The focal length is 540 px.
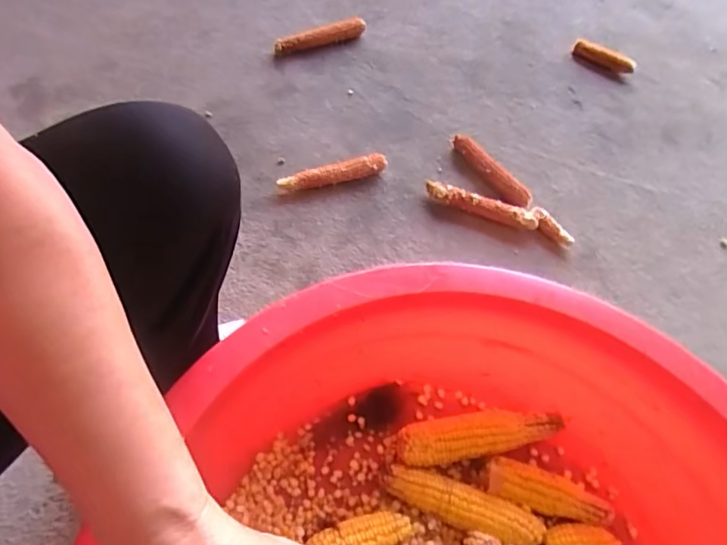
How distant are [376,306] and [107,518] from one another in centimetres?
38.0

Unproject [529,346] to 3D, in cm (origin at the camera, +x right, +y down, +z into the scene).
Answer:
(19.3, 8.5, 65.9)

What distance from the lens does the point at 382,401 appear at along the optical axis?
684mm

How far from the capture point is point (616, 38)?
114.3 cm

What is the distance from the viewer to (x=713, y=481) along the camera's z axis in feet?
2.009

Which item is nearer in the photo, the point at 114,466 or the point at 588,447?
the point at 114,466

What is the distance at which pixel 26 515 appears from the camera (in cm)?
58.3

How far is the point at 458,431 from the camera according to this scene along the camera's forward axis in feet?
2.129

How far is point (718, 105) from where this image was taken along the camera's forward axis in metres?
1.076

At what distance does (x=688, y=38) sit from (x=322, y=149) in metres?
0.881

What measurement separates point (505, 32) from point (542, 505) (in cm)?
87.9

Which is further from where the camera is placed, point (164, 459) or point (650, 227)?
point (650, 227)

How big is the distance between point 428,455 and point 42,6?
3.152ft

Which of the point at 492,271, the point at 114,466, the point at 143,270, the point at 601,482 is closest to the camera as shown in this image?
the point at 114,466

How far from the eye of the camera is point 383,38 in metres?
1.046

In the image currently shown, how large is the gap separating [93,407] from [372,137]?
2.483ft

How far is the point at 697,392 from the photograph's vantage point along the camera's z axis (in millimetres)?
592

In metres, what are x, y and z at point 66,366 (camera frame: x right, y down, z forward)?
(-0.132, 0.042, 0.234)

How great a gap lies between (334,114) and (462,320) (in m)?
0.477

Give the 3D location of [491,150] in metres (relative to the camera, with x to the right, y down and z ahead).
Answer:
(0.221, -0.216, 0.947)

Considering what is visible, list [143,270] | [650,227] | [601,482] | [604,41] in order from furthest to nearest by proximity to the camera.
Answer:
1. [604,41]
2. [650,227]
3. [601,482]
4. [143,270]

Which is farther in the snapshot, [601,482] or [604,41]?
[604,41]

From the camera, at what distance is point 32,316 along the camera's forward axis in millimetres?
226
